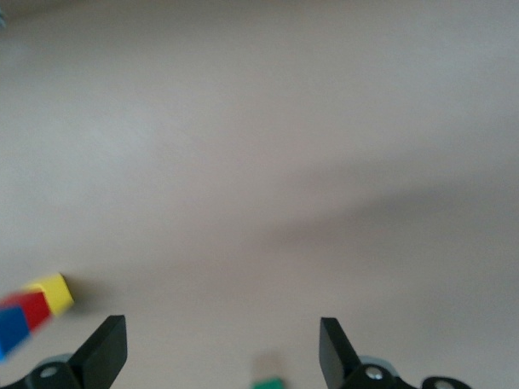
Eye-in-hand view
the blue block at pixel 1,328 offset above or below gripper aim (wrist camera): down by 11.8 centimeters
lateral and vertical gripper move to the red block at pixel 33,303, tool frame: left by 28.5 centimeters, down by 10.9 centimeters
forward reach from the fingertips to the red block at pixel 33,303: 28.3 centimeters
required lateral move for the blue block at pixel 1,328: left
